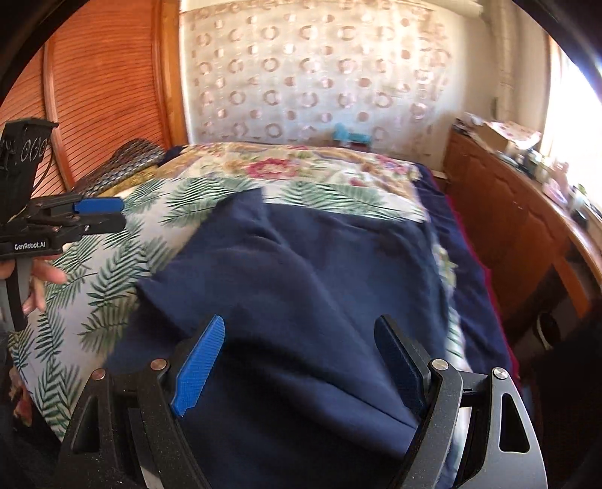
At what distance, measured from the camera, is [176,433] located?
0.043m

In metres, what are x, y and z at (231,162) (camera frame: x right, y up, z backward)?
(-0.341, 0.490, -1.096)

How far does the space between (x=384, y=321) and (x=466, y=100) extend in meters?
2.227

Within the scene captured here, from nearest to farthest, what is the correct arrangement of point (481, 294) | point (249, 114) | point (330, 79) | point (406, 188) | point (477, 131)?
1. point (481, 294)
2. point (406, 188)
3. point (477, 131)
4. point (330, 79)
5. point (249, 114)

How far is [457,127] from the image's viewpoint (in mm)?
1370

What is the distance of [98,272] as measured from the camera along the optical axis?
236 millimetres

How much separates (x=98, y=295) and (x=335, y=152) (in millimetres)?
1254

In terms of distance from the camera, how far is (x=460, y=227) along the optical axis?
2.551 feet

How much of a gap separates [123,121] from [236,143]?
708mm

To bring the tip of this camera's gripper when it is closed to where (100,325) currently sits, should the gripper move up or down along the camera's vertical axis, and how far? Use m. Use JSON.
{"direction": "down", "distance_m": 0.038}

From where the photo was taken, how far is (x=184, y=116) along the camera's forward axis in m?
1.732

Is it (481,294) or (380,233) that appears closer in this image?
(380,233)

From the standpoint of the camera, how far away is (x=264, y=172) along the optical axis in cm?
101.2

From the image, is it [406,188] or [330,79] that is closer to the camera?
[406,188]

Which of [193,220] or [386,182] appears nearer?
[193,220]

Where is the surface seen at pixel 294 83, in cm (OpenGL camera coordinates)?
(-3.0, 140.2, -149.9)

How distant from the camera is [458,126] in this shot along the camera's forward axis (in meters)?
1.356

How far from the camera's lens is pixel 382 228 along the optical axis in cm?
27.3

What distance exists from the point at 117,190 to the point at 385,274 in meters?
0.464

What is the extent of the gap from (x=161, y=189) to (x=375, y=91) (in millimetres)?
1802

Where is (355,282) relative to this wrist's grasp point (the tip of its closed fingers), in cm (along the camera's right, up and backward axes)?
(5.4, 1.4, -8.9)

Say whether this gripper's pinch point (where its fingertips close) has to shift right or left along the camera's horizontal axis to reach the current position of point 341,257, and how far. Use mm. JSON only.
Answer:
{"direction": "right", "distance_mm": 44}

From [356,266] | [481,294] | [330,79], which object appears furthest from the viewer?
[330,79]

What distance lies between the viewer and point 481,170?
1.126 metres

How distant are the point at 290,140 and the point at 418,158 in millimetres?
1122

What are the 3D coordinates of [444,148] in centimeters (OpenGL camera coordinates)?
(127.1, 96.1, -158.6)

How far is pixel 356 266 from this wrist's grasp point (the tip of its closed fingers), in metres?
0.122
